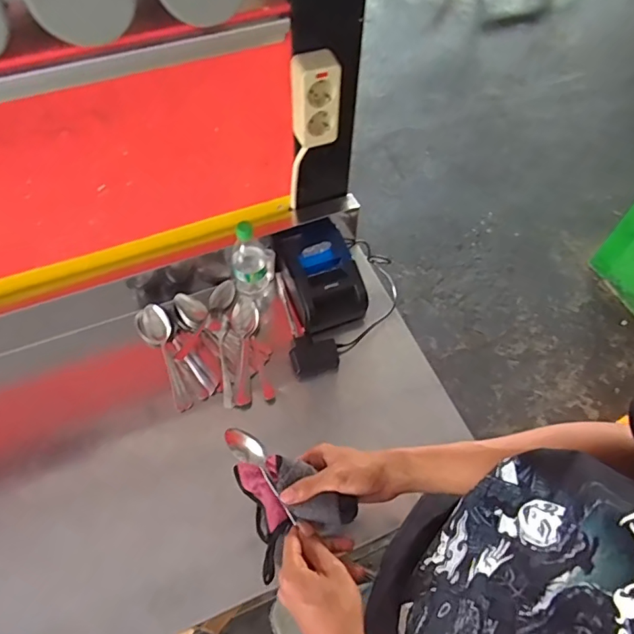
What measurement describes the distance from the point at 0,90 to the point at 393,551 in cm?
67.6

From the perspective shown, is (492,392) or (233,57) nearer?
(233,57)

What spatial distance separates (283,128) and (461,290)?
1398 millimetres

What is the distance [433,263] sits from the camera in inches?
78.17

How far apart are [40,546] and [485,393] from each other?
4.594 feet

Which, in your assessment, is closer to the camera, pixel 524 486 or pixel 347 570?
pixel 524 486

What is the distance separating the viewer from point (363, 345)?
0.777 meters

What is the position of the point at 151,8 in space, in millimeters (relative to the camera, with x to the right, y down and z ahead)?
(-170, -317, 495)

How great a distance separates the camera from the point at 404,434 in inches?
28.53

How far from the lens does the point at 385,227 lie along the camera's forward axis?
2.035 m

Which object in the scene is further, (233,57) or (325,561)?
(233,57)

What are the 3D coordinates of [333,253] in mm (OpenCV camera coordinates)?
(28, -105, 793)

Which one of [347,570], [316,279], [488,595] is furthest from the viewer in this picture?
[316,279]

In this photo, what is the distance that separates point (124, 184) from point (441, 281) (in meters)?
1.482

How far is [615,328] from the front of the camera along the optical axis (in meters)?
1.836

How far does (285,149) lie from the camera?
70.6cm

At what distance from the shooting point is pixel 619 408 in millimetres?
1672

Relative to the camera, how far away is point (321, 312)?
0.793m

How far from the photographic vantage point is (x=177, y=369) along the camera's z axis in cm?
75.8

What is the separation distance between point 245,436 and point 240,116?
417 millimetres

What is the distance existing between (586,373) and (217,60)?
5.522ft

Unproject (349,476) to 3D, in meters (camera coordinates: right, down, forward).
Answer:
(0.035, 0.169, 0.511)

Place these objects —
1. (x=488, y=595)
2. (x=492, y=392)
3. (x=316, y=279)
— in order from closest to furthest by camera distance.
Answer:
(x=488, y=595), (x=316, y=279), (x=492, y=392)
